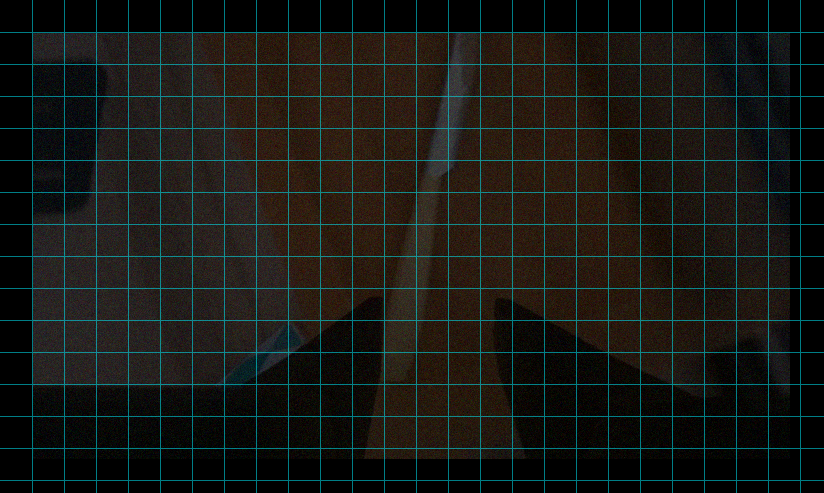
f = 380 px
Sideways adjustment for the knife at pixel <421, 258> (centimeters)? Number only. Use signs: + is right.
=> -0.4
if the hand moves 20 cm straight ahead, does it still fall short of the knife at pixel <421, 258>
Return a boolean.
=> False
